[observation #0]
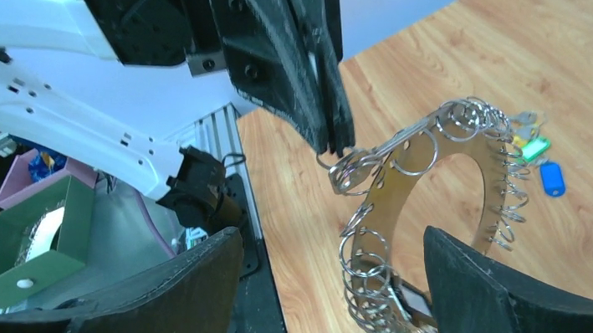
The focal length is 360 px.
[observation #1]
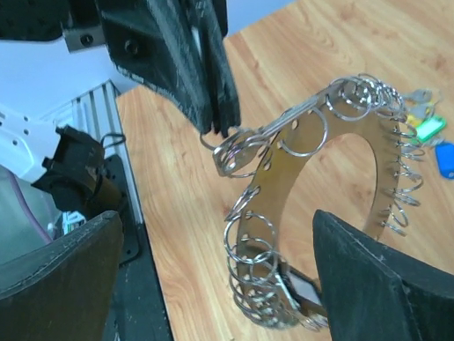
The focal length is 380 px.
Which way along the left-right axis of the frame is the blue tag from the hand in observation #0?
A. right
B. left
A
